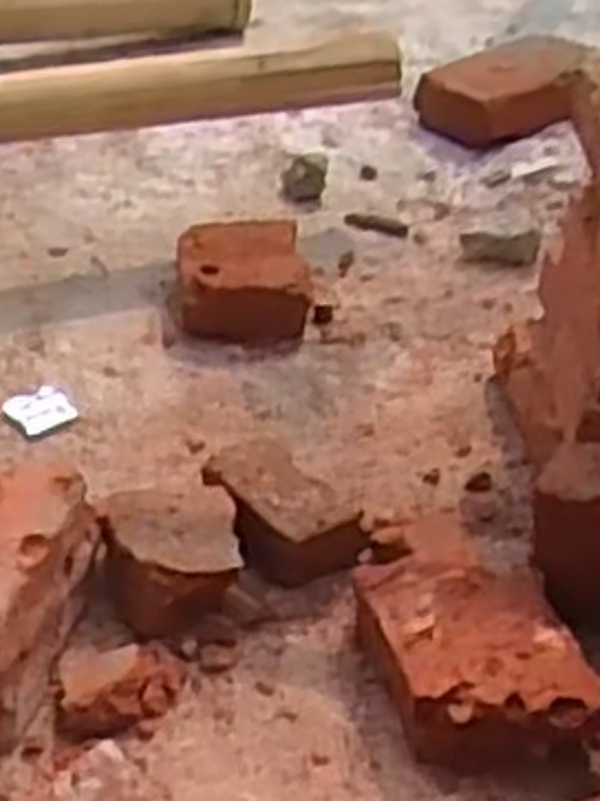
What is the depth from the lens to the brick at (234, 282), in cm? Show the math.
Opposite edges: (174, 285), (312, 285)
Real size across the line of sight ≈ 11.3 cm
Apparent size = 312 - 174 = 138 px
Focal length ≈ 1400 px
Distance from the camera = focal length × real size / apparent size = 1400 × 11.3 / 138 = 114.6 cm
